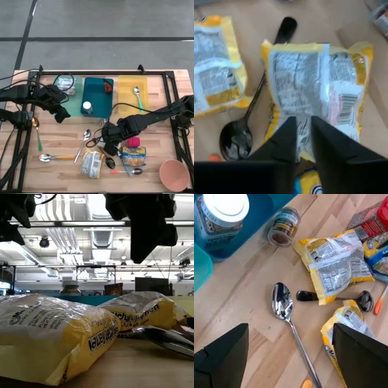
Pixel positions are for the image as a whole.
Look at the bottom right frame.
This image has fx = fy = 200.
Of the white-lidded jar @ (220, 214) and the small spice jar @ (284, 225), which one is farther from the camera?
small spice jar
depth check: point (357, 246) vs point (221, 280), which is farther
point (357, 246)
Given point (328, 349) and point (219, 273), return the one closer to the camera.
point (219, 273)
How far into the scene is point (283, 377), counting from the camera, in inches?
12.5
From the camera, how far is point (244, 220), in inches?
12.3
